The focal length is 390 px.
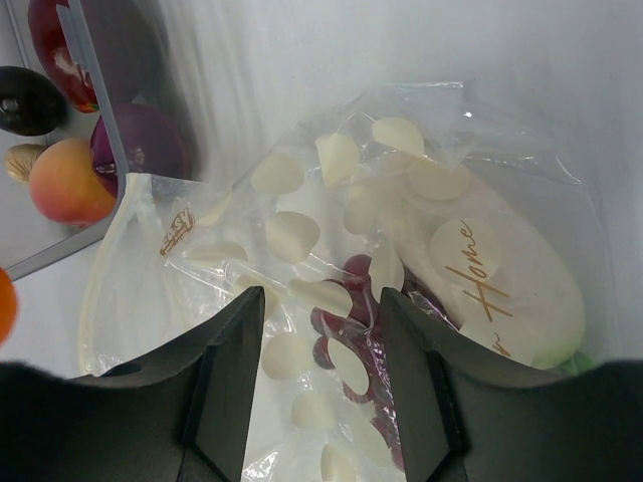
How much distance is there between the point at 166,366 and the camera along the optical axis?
0.076m

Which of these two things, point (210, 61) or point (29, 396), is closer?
point (29, 396)

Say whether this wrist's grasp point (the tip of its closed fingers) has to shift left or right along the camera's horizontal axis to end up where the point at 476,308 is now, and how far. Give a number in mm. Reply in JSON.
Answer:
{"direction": "right", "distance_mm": 65}

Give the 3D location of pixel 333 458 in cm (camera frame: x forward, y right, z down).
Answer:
(23.5, 0.4, 12.9)

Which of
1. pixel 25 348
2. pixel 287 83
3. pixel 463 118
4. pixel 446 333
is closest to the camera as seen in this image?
pixel 446 333

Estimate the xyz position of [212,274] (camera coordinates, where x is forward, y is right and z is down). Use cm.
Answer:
(18.4, -5.3, 1.4)

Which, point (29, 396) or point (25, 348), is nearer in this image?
point (29, 396)

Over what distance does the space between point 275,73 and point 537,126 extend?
0.550ft

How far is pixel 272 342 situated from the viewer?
0.192 metres

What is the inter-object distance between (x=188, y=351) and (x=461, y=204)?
0.131 m

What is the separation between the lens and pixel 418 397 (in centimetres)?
9.2

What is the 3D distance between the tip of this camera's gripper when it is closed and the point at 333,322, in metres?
0.030

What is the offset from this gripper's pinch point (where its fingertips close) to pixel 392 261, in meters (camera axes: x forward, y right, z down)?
(0.022, 0.031, -0.012)

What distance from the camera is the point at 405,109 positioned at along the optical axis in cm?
17.7

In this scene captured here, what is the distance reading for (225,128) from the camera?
0.978 feet

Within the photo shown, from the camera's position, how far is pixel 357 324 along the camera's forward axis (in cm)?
17.0

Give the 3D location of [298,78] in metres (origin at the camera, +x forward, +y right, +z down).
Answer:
(0.259, -0.018, -0.110)

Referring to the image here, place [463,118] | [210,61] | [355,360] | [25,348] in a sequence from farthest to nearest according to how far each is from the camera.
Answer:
[25,348], [210,61], [463,118], [355,360]

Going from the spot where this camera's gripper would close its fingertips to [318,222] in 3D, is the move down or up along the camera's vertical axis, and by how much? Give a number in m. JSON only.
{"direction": "up", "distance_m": 0.030}

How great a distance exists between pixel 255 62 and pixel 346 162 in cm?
13.1

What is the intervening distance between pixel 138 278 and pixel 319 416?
0.404 ft

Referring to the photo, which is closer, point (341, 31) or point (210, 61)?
point (341, 31)

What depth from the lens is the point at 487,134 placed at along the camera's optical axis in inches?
8.16

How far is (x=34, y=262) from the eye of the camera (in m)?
0.307

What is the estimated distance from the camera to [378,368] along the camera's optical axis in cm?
17.0

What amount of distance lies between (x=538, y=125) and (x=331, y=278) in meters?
0.129

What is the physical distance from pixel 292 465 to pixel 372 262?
0.237 meters
